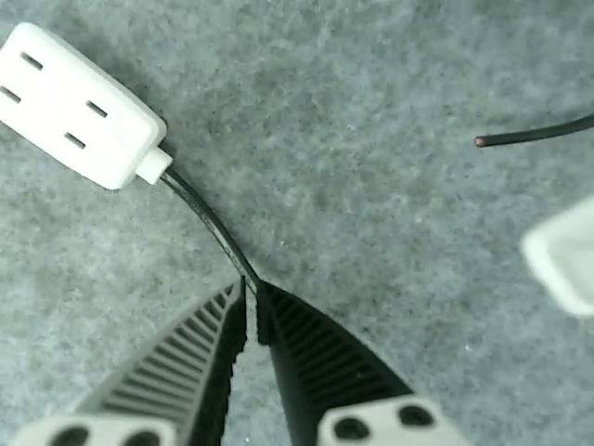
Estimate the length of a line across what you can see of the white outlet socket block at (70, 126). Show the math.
True size ≈ 3.0 cm
Edge pixels: (50, 155), (108, 74)
Size in pixels = √((108 - 50)² + (155 - 74)²) = 100 px
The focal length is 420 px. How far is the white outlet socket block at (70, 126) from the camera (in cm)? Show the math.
Depth = focal length × true size / size in pixels = 420 × 3.0 / 100 = 12.6 cm
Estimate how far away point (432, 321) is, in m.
0.141
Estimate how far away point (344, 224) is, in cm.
13.7
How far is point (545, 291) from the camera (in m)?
0.138
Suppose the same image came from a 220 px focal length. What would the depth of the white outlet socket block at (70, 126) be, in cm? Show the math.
Depth = focal length × true size / size in pixels = 220 × 3.0 / 100 = 6.6 cm
